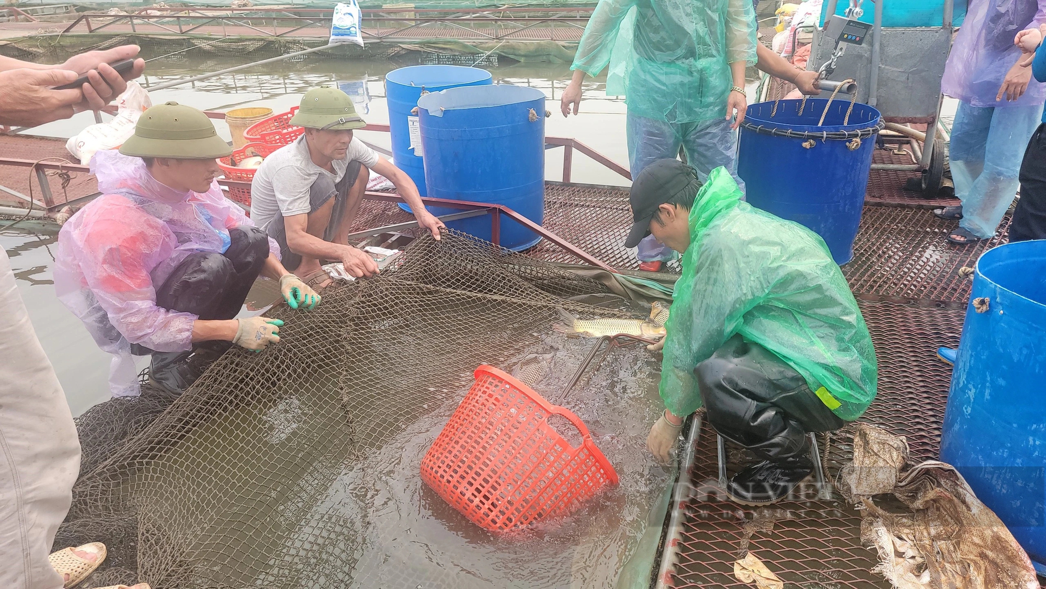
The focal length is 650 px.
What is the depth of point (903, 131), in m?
5.434
